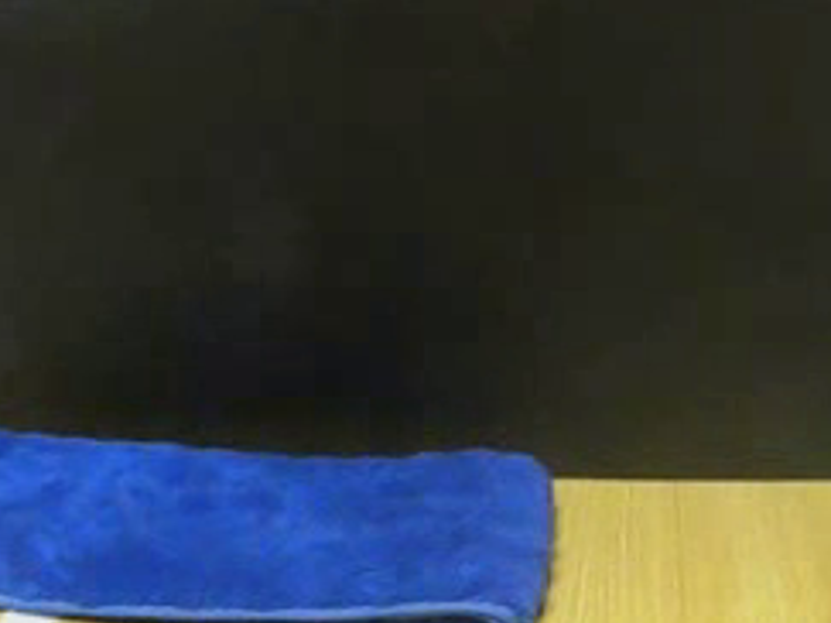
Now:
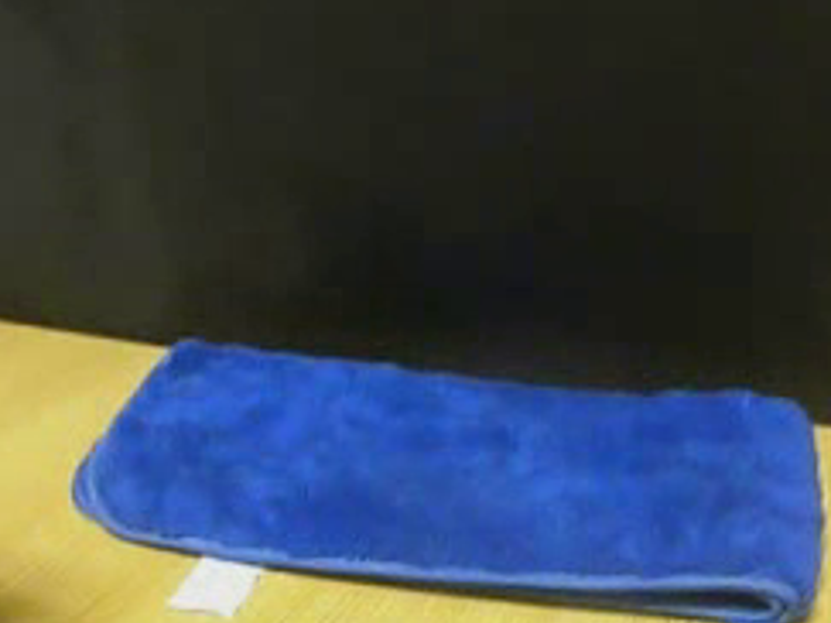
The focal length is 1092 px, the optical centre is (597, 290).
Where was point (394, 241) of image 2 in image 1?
[165, 329]
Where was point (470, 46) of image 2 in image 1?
[215, 150]
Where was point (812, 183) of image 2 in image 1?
[521, 255]
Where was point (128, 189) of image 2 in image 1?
out of view
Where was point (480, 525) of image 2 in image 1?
[239, 573]
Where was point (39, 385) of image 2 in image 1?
out of view
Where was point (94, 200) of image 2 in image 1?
out of view
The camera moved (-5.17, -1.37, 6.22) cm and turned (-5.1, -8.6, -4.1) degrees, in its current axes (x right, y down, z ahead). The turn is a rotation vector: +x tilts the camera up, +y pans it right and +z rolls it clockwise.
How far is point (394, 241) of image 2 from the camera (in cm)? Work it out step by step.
In image 1: (165, 329)
Lens distortion: too large to triangulate
Depth by eye ≈ 57.3 cm
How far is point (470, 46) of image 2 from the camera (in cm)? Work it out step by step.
In image 1: (215, 150)
Lens distortion: too large to triangulate
Depth by eye ≈ 51.5 cm
